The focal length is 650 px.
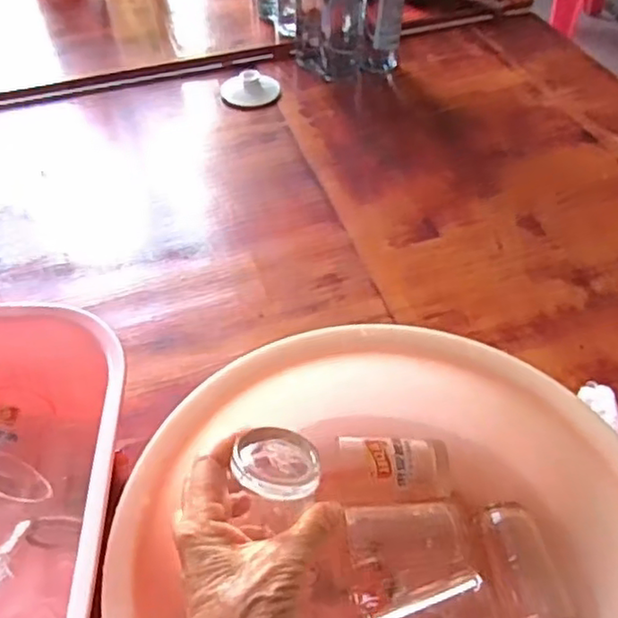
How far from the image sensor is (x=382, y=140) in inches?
32.56

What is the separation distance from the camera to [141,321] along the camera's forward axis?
63.4 cm

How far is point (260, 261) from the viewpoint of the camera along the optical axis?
2.245 ft

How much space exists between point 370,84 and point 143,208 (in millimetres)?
379

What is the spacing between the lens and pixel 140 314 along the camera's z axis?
2.103 feet

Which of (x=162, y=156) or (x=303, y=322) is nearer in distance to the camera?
(x=303, y=322)

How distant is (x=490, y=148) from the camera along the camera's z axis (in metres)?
0.823

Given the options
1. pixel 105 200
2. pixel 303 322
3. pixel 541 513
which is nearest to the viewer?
pixel 541 513

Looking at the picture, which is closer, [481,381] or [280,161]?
[481,381]

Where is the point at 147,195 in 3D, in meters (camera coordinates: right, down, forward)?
(-0.194, -0.136, 0.774)

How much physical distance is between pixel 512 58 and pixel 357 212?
421 millimetres

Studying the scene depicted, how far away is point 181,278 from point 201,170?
179 mm

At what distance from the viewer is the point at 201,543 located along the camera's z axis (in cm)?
32.3

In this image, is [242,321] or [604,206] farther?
[604,206]

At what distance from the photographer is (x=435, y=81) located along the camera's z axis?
2.990ft

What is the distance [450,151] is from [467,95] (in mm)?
122

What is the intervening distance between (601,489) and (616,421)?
11.4 cm

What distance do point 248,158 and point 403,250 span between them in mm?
234

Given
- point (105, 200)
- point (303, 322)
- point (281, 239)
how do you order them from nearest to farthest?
point (303, 322) → point (281, 239) → point (105, 200)

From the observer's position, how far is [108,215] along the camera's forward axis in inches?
29.65

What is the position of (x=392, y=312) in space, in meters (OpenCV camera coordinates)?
(0.080, 0.003, 0.639)

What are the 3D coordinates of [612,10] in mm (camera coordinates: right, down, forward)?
(904, -895, 2018)

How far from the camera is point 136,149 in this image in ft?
2.730
